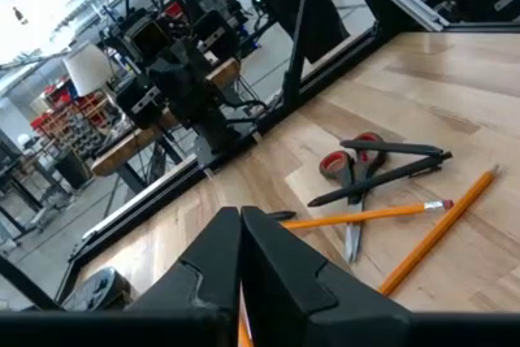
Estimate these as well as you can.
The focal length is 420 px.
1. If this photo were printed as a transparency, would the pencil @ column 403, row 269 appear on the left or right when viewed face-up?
right
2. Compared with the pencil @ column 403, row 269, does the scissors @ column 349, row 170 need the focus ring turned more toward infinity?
yes
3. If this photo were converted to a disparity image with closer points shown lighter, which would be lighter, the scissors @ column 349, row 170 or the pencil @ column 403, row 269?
the pencil
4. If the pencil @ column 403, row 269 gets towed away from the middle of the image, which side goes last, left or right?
left
